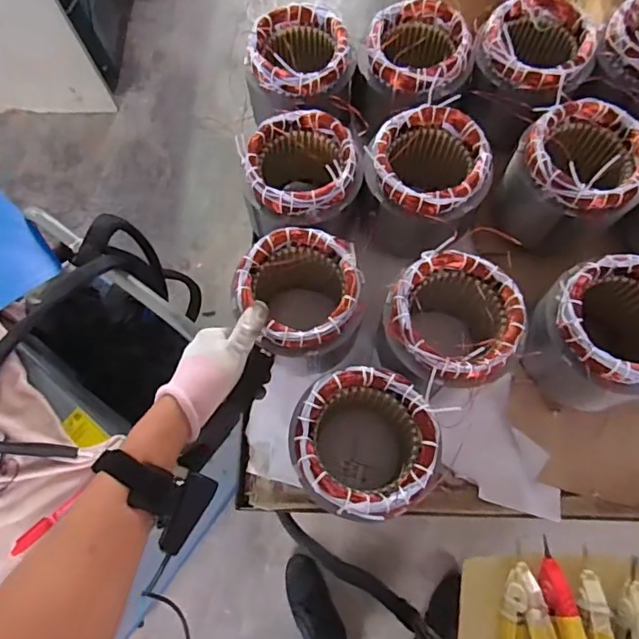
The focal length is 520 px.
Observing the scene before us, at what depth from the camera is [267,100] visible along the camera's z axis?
0.738 metres

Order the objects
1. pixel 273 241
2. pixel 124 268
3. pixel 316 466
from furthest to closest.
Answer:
pixel 124 268
pixel 273 241
pixel 316 466

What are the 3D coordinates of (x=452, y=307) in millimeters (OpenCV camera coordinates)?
(181, -18, 715)

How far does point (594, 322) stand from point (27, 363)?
74.5 centimetres

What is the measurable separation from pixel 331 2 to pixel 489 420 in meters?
2.185

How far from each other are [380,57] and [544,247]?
33.4 centimetres

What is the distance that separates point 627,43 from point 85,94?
1829mm

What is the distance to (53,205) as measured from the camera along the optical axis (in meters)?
1.814

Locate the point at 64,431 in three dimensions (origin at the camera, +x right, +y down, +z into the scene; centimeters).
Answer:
(-30.7, 13.3, 61.1)

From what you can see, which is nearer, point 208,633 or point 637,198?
point 637,198

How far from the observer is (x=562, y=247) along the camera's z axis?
0.697 m

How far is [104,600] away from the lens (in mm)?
391

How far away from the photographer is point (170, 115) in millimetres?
1937

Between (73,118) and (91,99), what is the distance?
0.178m

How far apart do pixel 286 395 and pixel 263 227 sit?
0.732 feet

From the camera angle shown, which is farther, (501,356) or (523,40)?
(523,40)

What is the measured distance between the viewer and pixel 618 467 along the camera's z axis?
2.177ft

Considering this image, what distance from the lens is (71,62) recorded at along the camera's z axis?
1.769 m

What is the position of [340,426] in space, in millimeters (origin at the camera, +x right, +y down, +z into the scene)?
(26, 140, 694)

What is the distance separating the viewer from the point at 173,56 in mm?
2015

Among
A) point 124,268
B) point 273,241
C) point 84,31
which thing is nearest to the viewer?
point 273,241

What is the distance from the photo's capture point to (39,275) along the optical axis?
0.814 m

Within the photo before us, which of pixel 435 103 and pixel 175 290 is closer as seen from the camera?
pixel 435 103
